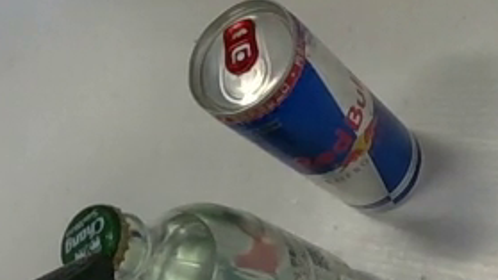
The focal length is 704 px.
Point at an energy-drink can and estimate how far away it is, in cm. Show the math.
Pixel: (308, 109)
Edges: (268, 153), (346, 70)
Size in the image = sqrt((346 - 268)^2 + (153 - 70)^2) = 114 px
Real size ≈ 4.9 cm
Distance = focal length * real size / size in the image = 704 * 4.9 / 114 = 30.3 cm
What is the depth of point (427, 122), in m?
0.38
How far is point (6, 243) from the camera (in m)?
0.52
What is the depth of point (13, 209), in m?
0.53
